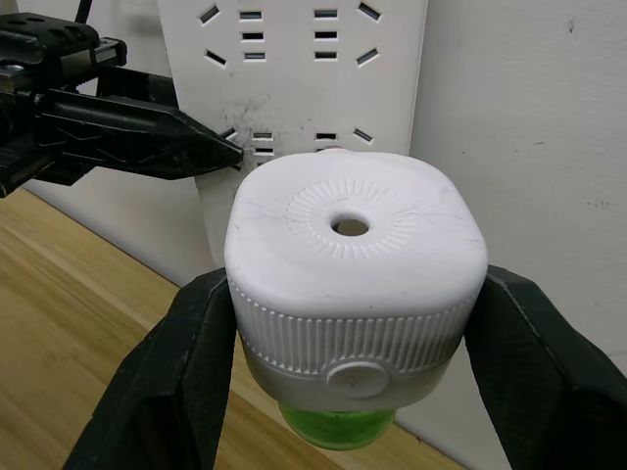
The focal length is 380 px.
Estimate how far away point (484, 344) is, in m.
0.085
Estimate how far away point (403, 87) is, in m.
0.130
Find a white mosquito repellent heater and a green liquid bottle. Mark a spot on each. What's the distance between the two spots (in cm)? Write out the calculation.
White mosquito repellent heater: at (353, 255), depth ≈ 7.8 cm
Green liquid bottle: at (337, 431), depth ≈ 10.1 cm
Difference in the image plane ≈ 4.8 cm
Depth difference = 10.1 - 7.8 = 2.3 cm
Total distance = sqrt(difference in the image plane^2 + depth difference^2) = sqrt(4.8^2 + 2.3^2) = 5.3 cm
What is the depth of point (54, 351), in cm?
34.3
